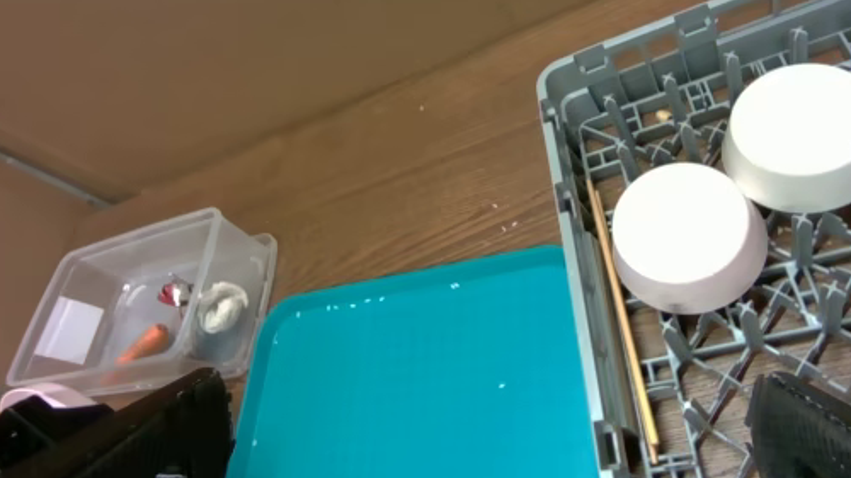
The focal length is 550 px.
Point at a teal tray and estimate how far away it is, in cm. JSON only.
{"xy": [414, 405], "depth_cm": 53.2}
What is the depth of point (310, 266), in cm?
69.3
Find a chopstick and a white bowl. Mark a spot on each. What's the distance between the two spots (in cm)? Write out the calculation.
Chopstick: pixel (594, 199), depth ≈ 52.7 cm
White bowl: pixel (807, 148), depth ≈ 38.9 cm
Offset in the image plane ≈ 13.0 cm
Depth offset = 52.7 − 38.9 = 13.8 cm
Total distance = √(offset in the image plane² + depth offset²) = √(13.0² + 13.8²) = 19.0 cm
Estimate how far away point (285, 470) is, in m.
0.564
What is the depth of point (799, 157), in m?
0.389
